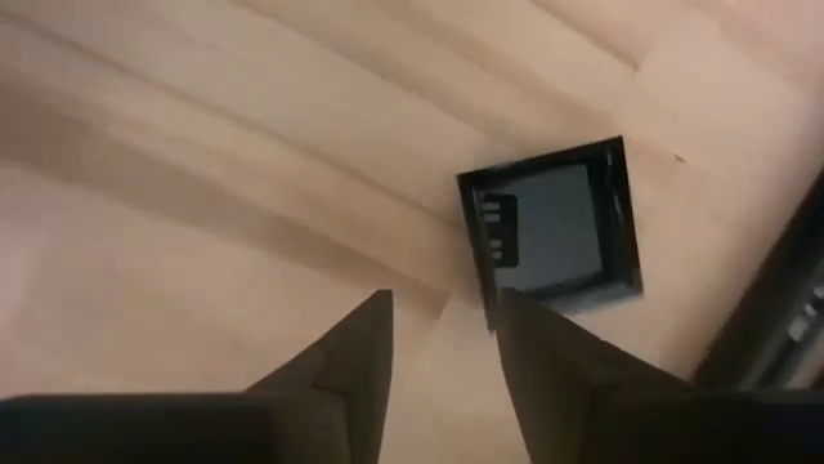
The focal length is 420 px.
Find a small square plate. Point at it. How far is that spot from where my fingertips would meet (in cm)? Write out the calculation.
Where the fingertips would meet: at (449, 306), depth ≈ 10.9 cm
Small square plate: at (547, 204), depth ≈ 16.4 cm
Ahead = object depth - fingertip depth = 16.4 - 10.9 = 5.5 cm
Right of the fingertips ≈ 4.4 cm
Down from the fingertips ≈ -3.1 cm
Distance = √(ahead² + right² + down²) = √(5.5² + 4.4² + (-3.1)²) = 7.7 cm
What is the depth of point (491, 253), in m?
0.167
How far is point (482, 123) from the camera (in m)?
0.165
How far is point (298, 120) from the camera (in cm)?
16.1
